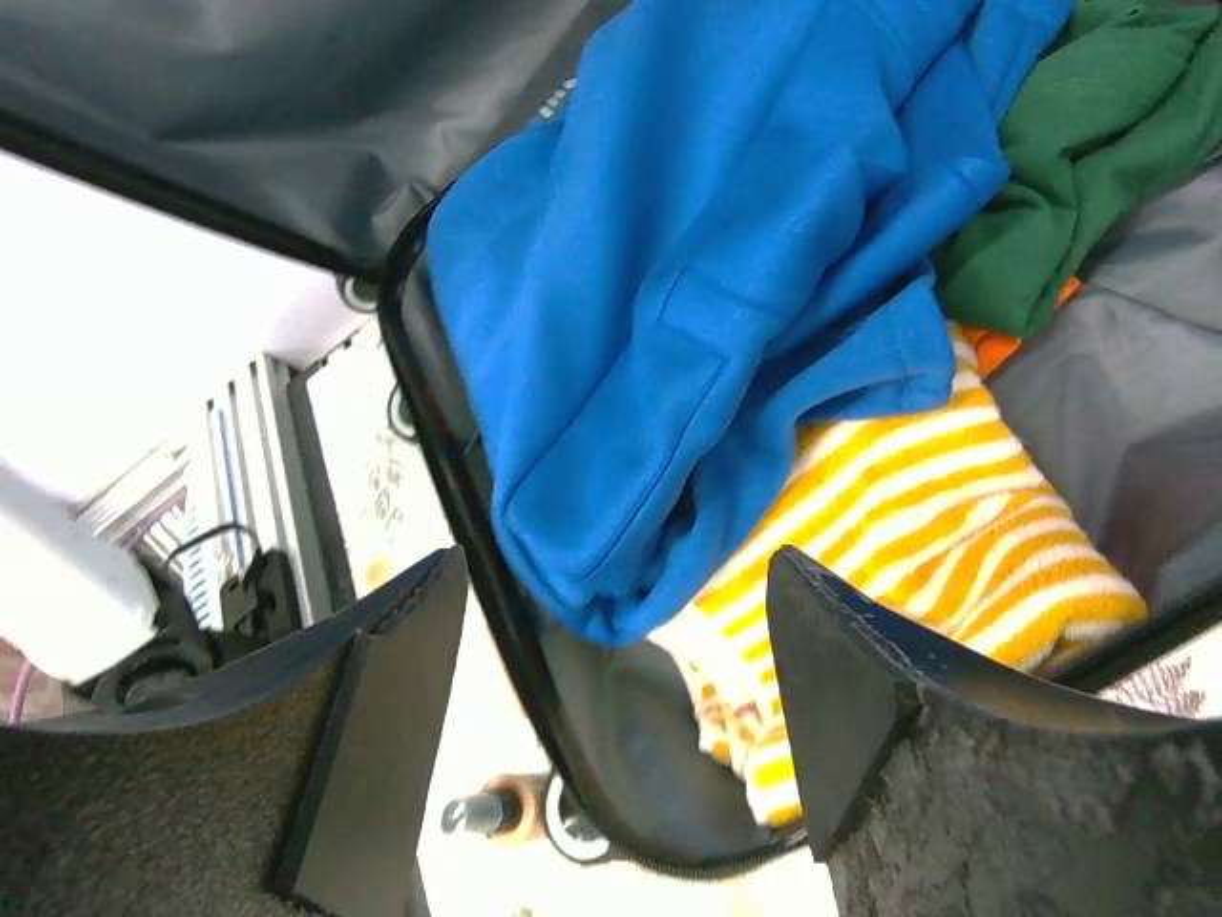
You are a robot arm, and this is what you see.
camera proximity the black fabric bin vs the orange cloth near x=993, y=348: The orange cloth.
